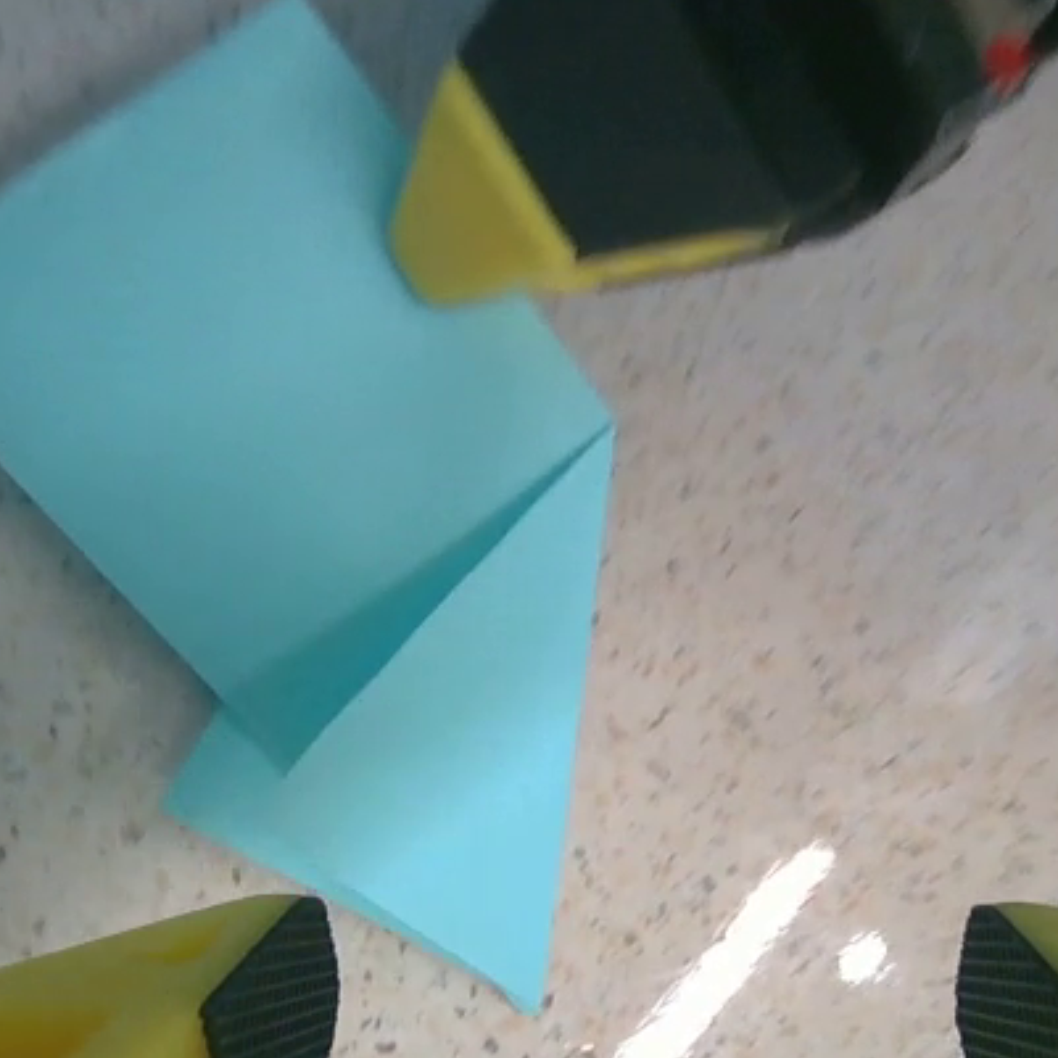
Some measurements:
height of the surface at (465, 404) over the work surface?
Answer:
5.8 cm.
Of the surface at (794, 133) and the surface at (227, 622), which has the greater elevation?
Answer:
The surface at (794, 133).
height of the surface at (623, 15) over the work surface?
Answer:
12.0 cm.
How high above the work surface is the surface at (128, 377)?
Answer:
5.0 cm.
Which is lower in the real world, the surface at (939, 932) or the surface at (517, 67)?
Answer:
The surface at (939, 932).
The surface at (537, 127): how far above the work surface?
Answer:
10.8 cm.
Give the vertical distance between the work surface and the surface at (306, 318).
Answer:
5.8 cm.
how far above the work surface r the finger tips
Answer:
14.7 cm.
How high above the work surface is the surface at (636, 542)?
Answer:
0.0 cm.
